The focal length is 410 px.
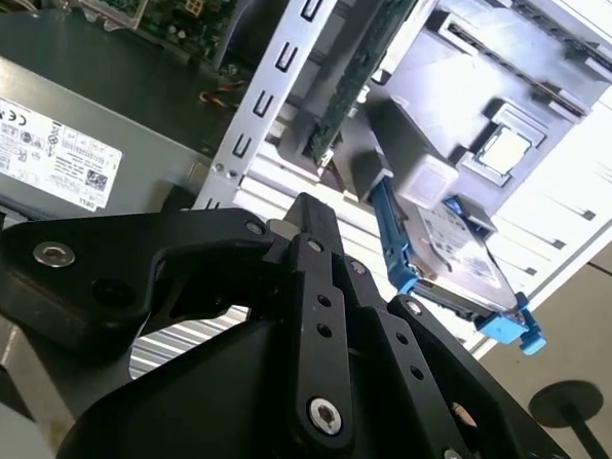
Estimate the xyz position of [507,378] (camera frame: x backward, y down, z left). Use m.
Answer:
(-1.752, 0.640, -0.867)

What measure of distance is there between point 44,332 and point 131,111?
16.6 centimetres

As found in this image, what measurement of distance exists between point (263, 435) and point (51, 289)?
0.04 meters

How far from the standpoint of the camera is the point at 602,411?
188.1 centimetres

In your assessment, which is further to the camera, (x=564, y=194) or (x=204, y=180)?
(x=564, y=194)

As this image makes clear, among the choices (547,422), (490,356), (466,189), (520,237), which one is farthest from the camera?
(547,422)

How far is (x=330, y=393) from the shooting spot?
2.65 inches

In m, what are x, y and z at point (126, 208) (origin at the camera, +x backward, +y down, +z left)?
(-0.222, -0.011, 0.100)

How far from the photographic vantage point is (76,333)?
2.49 inches

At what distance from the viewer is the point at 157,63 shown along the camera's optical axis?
11.08 inches

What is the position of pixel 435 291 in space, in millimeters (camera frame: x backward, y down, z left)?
(-257, 39, -82)

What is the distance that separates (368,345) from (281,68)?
124mm

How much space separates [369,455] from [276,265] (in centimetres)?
5.6

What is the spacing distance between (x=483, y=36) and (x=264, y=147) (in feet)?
0.65

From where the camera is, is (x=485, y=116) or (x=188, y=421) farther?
(x=485, y=116)

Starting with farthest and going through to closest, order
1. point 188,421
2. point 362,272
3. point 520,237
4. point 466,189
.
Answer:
point 520,237 → point 466,189 → point 362,272 → point 188,421

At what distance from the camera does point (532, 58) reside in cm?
32.2

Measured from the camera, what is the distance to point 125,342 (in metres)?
0.07

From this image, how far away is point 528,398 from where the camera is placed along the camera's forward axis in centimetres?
183.1

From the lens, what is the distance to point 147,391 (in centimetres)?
6.0

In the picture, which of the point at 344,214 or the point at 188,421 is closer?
the point at 188,421

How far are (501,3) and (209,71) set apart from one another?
223mm

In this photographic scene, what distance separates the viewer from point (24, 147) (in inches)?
8.03
